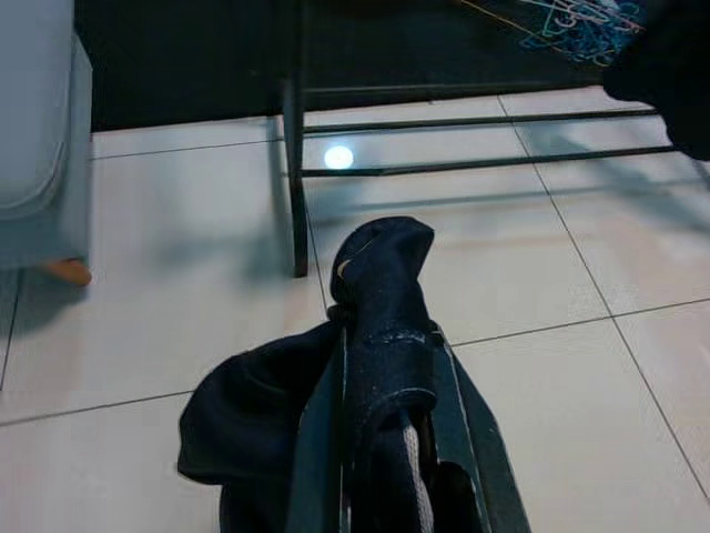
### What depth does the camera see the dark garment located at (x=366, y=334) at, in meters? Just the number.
0.079

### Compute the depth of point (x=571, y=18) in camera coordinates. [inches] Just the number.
48.8

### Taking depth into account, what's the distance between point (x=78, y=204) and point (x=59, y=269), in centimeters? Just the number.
13.0

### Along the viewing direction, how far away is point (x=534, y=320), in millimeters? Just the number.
836

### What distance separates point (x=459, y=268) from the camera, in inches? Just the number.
34.4

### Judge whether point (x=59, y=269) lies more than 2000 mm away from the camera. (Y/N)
N

